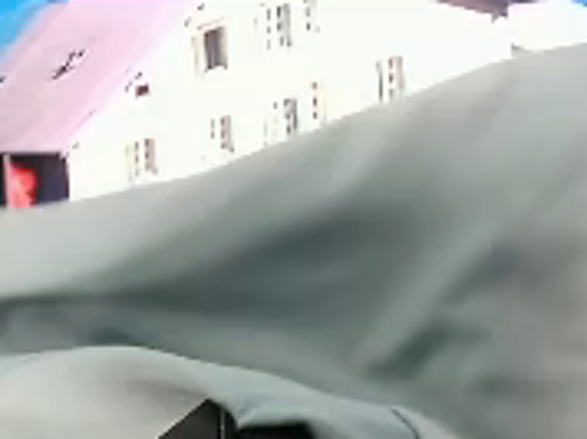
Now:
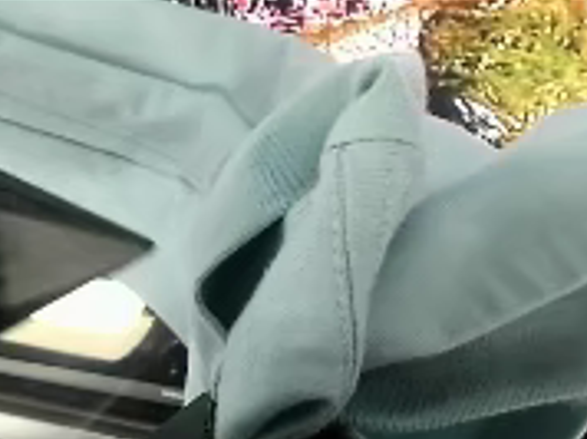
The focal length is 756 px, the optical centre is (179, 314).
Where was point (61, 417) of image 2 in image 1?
out of view
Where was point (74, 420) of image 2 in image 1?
out of view
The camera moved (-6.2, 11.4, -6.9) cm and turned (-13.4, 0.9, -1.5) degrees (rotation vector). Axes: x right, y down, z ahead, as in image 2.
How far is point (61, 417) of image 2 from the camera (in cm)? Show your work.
In image 1: out of view, so can't triangulate
Estimated depth ≈ 54.1 cm
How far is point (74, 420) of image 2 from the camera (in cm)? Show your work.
In image 1: out of view, so can't triangulate
Estimated depth ≈ 53.5 cm
